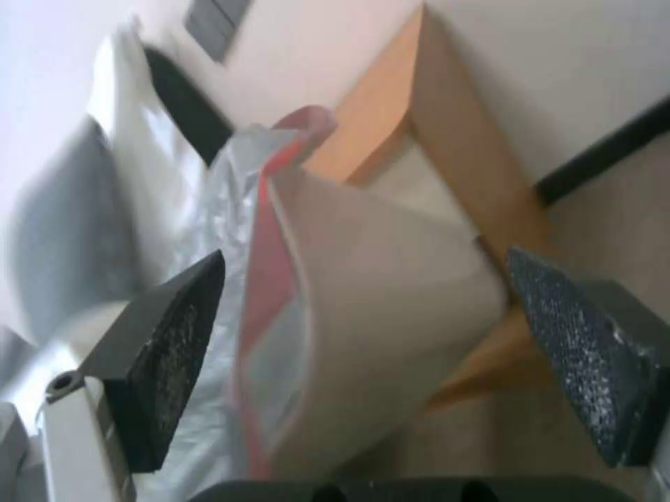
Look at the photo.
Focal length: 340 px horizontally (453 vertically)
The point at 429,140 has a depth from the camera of 40.3 centimeters.
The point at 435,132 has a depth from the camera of 42.3 centimeters.
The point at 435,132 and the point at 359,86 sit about 28.8 centimeters from each other.
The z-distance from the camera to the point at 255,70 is 76.2 centimeters.
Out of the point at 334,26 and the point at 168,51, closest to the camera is the point at 334,26.
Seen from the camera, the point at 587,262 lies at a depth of 62.7 centimeters.
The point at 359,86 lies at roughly 66.7 centimeters from the camera.
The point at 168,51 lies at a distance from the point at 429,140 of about 67.6 centimeters.
